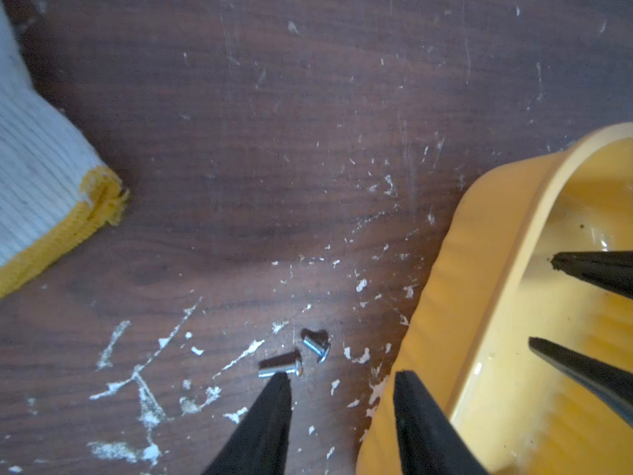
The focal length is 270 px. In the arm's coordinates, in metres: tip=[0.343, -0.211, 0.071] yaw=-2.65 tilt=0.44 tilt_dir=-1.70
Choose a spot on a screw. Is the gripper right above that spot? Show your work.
Screw: pixel (319, 348)
Spot straight below the gripper: (312, 317)
Offset right in the image: about 0.003 m
Offset up in the image: about -0.015 m
Image right, in the arm's axes = (cos(yaw), sin(yaw)) = (cos(-2.65), sin(-2.65)) = (-0.882, -0.472)
Image up, in the arm's axes = (-sin(yaw), cos(yaw)) = (0.472, -0.882)
Move = offset right * image right + offset up * image up = 0.003 * (-0.882, -0.472) + (-0.015) * (0.472, -0.882) = (-0.010, 0.012) m
Goal = tip + move = (0.343, -0.211) + (-0.010, 0.012) = (0.333, -0.199) m
Length of the move = sqrt((-0.010)^2 + 0.012^2) = 0.016 m
Lined up (within 0.02 m)? 0.016 < 0.02, so yes
